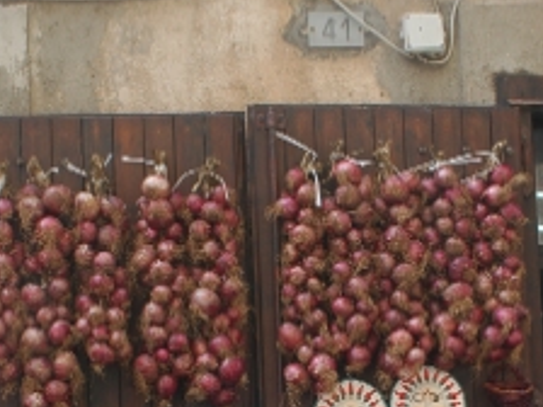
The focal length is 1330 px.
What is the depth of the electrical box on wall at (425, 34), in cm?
503.9
